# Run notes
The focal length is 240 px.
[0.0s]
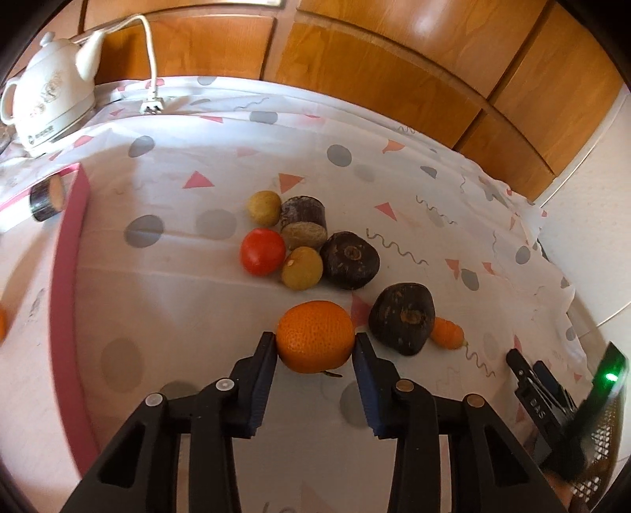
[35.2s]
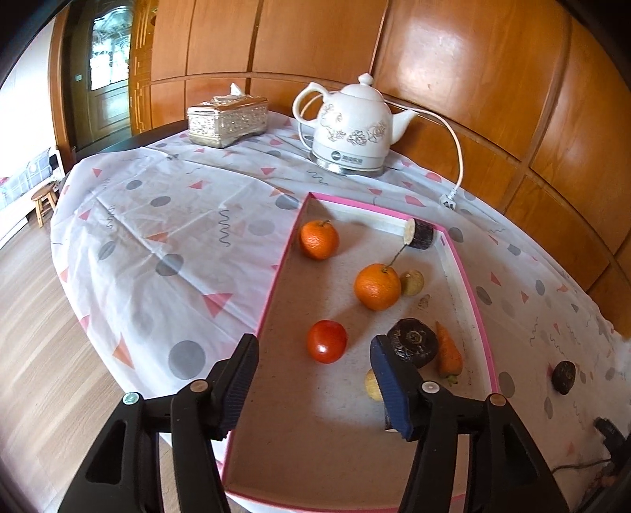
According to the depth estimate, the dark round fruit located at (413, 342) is 17 centimeters from the camera.
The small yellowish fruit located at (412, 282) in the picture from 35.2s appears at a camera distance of 21 centimeters.
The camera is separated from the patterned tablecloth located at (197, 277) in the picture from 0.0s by 14 centimeters.
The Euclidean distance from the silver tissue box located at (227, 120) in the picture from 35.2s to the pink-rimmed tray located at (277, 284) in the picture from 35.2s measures 42 centimeters.
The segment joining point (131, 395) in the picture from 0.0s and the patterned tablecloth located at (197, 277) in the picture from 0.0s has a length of 8 centimeters.
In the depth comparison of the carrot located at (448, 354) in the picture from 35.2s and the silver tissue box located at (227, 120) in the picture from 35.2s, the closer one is the carrot.
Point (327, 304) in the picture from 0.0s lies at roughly 12 centimeters from the camera.
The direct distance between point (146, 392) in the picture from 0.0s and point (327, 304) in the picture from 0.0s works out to 11 centimeters.
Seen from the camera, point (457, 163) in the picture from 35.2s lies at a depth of 42 centimeters.
